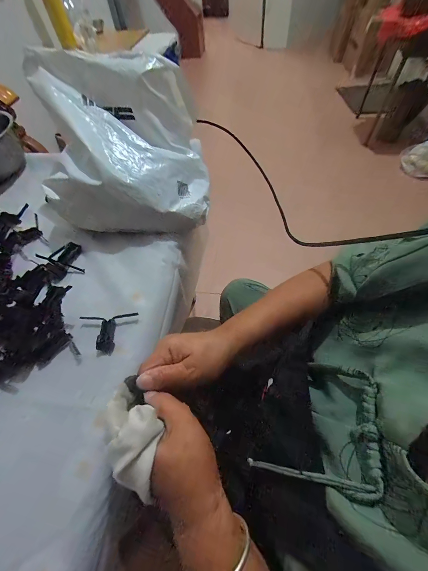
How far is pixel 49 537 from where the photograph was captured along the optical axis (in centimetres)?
24.7

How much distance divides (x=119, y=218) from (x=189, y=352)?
28.4cm

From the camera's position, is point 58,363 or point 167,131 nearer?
point 58,363

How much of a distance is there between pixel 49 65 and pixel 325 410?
2.129 ft

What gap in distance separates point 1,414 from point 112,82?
523 millimetres

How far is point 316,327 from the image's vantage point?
0.845ft

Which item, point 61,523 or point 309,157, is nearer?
point 61,523

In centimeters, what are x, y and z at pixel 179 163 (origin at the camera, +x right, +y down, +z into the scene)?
(-6.3, -22.4, 44.1)

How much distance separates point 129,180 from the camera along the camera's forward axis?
0.395 metres

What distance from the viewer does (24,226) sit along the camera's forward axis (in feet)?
1.612

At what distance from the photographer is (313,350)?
0.250 metres

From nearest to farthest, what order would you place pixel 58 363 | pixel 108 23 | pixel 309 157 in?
pixel 58 363
pixel 309 157
pixel 108 23

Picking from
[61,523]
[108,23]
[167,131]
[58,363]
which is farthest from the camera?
[108,23]

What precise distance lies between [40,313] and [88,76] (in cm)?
40.7

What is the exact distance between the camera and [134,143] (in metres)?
0.416

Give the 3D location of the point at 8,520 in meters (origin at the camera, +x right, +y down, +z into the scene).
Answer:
(-0.212, 0.242, 0.254)

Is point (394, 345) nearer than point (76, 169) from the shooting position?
Yes

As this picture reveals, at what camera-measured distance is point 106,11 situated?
6.155ft

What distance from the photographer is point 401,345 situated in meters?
0.188

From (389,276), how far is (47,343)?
42.7 cm

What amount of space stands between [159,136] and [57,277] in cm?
31.4

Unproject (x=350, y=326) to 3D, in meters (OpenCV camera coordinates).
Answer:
(0.131, 0.039, 0.231)

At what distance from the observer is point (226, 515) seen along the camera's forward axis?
7.94 inches
